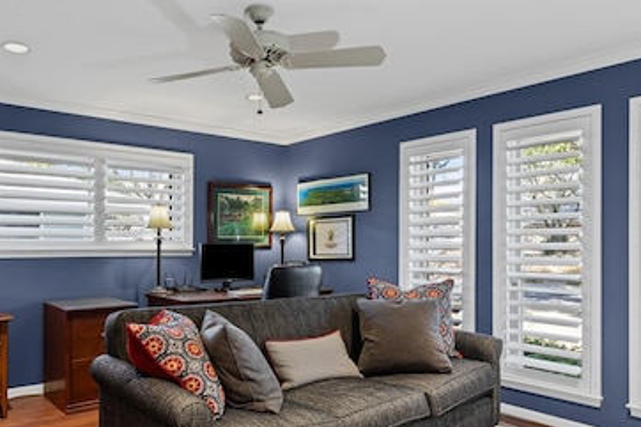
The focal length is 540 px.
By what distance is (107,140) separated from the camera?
480cm

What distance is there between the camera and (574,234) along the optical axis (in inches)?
153

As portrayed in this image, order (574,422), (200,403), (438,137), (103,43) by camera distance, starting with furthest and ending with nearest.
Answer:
(438,137) → (574,422) → (103,43) → (200,403)

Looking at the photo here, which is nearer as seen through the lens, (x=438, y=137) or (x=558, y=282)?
(x=558, y=282)

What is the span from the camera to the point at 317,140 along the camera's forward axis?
590 centimetres

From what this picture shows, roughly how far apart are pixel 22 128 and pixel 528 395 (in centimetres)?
447

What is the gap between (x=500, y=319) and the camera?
13.9ft

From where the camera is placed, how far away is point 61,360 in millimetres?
3938

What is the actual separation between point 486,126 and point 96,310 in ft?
11.0

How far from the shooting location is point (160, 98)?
446 cm

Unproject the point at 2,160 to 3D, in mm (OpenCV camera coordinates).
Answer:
(-2595, -435, 4166)

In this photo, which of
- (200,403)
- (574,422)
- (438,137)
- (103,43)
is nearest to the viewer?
(200,403)

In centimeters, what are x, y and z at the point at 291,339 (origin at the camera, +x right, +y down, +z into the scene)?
(-18, 74, 316)

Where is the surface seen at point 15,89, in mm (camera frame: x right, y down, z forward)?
(-2417, -981, 4072)

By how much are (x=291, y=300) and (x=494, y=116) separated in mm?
2239

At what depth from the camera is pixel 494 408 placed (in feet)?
11.4

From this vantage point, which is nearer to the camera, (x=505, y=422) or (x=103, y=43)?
(x=103, y=43)

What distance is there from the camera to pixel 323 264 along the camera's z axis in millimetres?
5722

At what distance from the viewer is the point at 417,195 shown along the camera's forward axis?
16.1 feet

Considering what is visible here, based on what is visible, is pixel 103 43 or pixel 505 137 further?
pixel 505 137

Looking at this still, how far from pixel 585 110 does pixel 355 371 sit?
2.33 m

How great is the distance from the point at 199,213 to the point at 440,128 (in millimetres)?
2436

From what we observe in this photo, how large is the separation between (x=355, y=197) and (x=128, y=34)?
2831 millimetres
